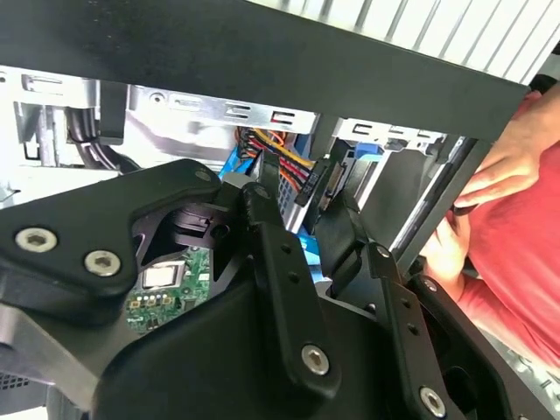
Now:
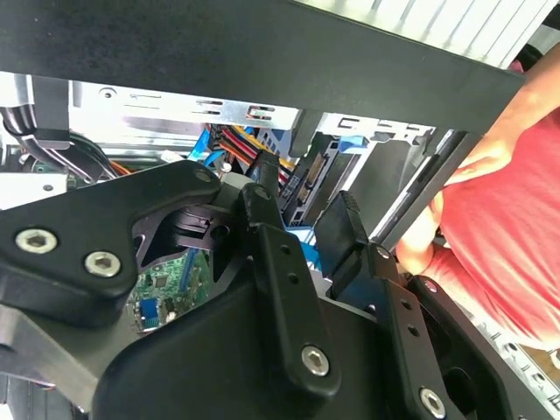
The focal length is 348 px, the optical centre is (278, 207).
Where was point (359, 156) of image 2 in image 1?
[375, 164]
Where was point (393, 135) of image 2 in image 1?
[405, 143]
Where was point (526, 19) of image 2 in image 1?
[537, 47]
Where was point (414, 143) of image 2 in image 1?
[427, 152]
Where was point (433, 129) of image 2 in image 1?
[444, 136]
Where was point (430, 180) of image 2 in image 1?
[445, 189]
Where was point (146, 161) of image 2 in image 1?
hidden
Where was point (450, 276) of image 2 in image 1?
[484, 308]
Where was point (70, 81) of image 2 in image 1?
[129, 86]
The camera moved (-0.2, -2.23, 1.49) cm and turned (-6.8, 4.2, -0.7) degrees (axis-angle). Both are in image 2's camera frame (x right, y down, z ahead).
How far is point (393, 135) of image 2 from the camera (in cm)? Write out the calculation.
Same point in image 1: (405, 143)
Lens distortion: small
Without the rotation = (405, 143) rotated by (6.8, -4.2, 0.7) degrees = (381, 103)
Disparity in y = 103 - 135 = -32 px
Pixels from centre = 103 - 207 = -104 px
Depth = (focal length × move down - pixels from centre × move ahead) / disparity = (348 × (-2.23) - (-104) × 1.49) / (-32) = (-776.04 - (-154.96)) / (-32) = -621.08 / (-32) = 19.4 cm
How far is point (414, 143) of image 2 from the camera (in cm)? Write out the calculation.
Same point in image 1: (427, 152)
Lens distortion: small
Without the rotation = (427, 152) rotated by (6.8, -4.2, 0.7) degrees = (402, 113)
Disparity in y = 113 - 143 = -30 px
Pixels from centre = 113 - 207 = -94 px
Depth = (focal length × move down - pixels from centre × move ahead) / disparity = (348 × (-2.23) - (-94) × 1.49) / (-30) = (-776.04 - (-140.06)) / (-30) = -635.98 / (-30) = 21.2 cm
